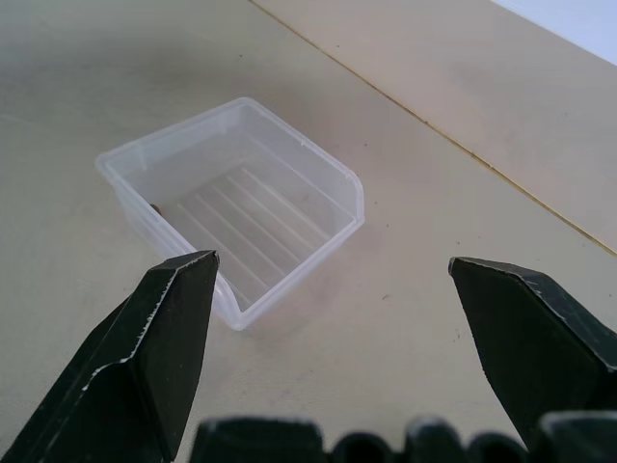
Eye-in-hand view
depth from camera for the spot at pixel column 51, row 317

approximately 18.1 cm

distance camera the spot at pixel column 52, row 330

approximately 17.7 cm

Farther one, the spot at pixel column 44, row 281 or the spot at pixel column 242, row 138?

the spot at pixel column 242, row 138

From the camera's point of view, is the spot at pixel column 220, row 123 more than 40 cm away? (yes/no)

no

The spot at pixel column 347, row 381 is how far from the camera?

approximately 19.0 cm

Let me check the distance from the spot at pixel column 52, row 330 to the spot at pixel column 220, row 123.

approximately 14.2 cm

